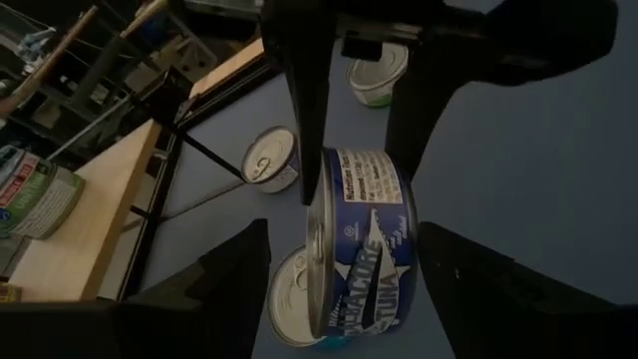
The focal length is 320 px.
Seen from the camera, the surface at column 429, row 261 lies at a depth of 4 in.
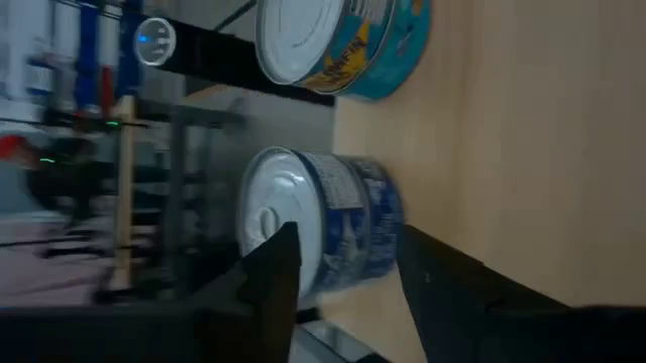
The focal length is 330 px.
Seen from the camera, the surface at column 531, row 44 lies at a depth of 6 in.
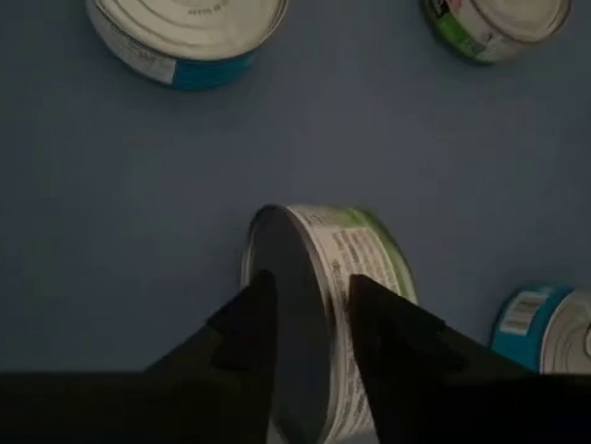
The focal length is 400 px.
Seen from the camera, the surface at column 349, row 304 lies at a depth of 4 in.
